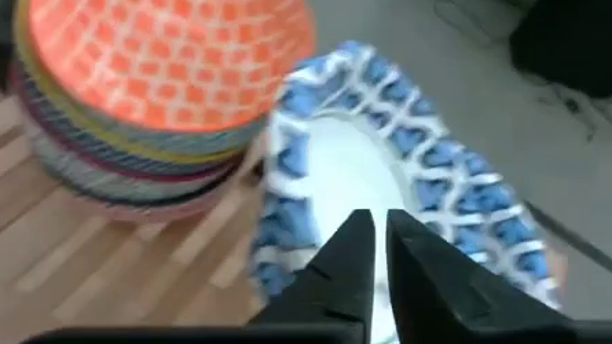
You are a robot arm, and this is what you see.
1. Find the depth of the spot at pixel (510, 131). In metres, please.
It's roughly 1.971 metres from the lens.
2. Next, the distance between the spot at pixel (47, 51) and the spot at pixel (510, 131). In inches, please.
81.5 inches
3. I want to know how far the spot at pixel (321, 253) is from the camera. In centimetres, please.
Maybe 8.2 centimetres.
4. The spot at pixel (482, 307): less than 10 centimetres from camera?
Yes.
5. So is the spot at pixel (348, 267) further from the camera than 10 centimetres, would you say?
No.
